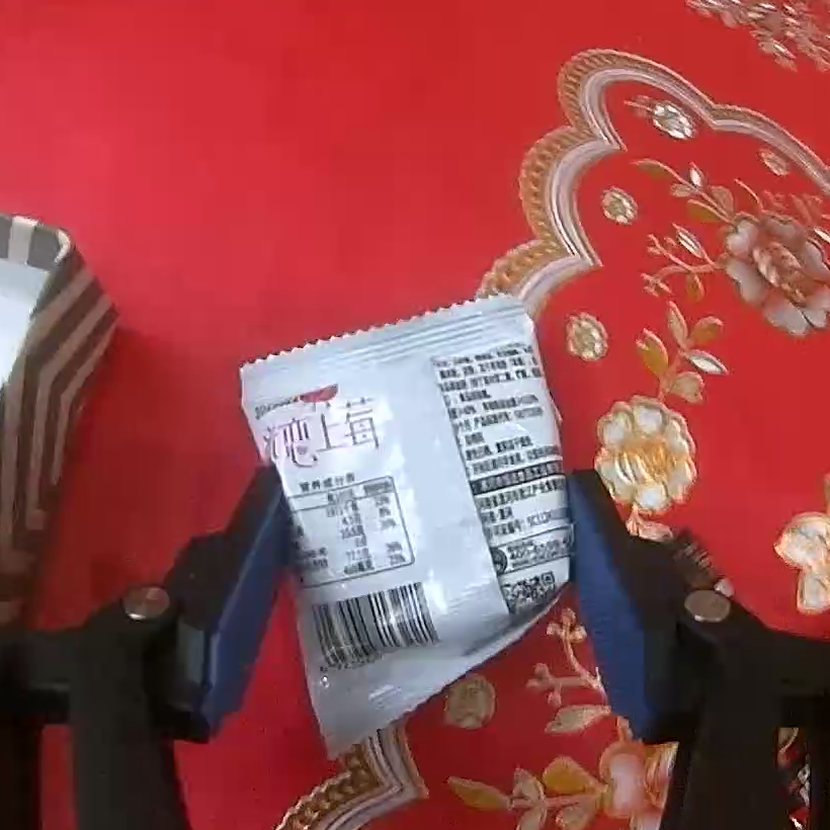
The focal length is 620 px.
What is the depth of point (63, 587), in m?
0.107
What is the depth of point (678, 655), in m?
0.069
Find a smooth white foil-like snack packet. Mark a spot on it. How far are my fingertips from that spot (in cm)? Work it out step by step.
Where the fingertips would meet: at (422, 485), depth ≈ 13.1 cm
Smooth white foil-like snack packet: at (414, 488), depth ≈ 10.9 cm
Forward = object depth - fingertip depth = 10.9 - 13.1 = -2.2 cm
Right of the fingertips ≈ -0.1 cm
Down from the fingertips ≈ -0.5 cm
Straight-line distance = sqrt(forward^2 + right^2 + down^2) = sqrt((-2.2)^2 + (-0.1)^2 + (-0.5)^2) = 2.3 cm
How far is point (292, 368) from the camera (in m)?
0.121
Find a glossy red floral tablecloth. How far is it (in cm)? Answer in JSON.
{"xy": [333, 113], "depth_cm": 16.6}
